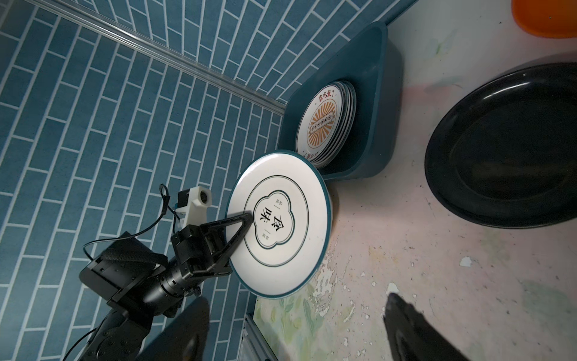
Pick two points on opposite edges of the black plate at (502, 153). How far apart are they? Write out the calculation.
Real size ~ 15.1 cm
Edges: (500, 76), (500, 227)
Apparent size = 227 - 76 = 151 px
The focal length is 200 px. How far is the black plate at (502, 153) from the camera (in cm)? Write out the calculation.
Distance from the camera = focal length * real size / apparent size = 200 * 15.1 / 151 = 20.0 cm
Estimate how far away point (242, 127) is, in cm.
75.6
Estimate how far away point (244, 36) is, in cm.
53.6
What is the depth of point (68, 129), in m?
0.527
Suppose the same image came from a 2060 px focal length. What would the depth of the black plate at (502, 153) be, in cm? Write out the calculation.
Distance from the camera = focal length * real size / apparent size = 2060 * 15.1 / 151 = 206.0 cm
